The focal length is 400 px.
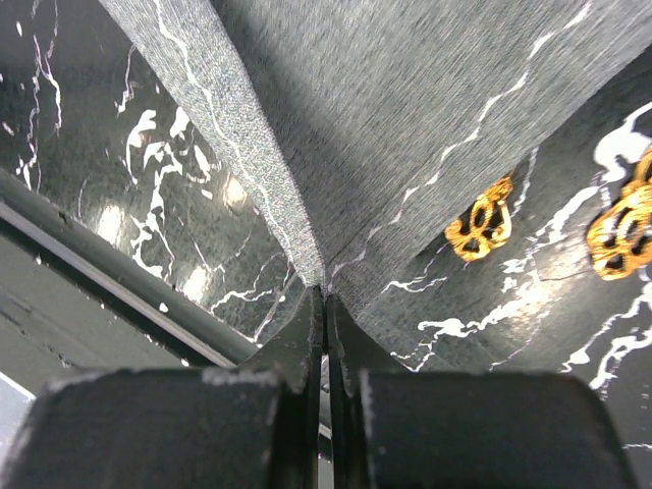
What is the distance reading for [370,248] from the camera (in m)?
0.180

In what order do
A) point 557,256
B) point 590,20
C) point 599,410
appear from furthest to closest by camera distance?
point 557,256 > point 590,20 > point 599,410

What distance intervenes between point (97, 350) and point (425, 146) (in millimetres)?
243

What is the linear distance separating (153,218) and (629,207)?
218mm

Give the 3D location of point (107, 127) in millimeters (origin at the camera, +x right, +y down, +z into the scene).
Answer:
(-113, -61, 200)

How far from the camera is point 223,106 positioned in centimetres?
16.2

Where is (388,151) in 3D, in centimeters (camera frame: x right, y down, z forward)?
(2.4, -4.0, 16.3)

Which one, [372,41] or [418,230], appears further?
[418,230]

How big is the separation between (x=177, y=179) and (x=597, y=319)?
0.670 feet

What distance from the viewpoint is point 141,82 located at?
186 millimetres

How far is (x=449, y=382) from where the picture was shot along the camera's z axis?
0.111 feet

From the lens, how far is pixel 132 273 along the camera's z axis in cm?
23.3

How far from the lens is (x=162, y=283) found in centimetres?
22.9

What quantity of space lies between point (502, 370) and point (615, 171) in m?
0.103

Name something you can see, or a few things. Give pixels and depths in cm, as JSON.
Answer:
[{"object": "table", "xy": [154, 204], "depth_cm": 21.0}, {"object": "napkin", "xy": [408, 113], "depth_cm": 15.6}, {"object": "utensils", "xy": [479, 218], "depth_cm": 16.5}]

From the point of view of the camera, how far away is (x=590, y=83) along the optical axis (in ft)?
0.453

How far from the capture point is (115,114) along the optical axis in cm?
19.6

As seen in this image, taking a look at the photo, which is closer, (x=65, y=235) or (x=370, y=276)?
(x=370, y=276)
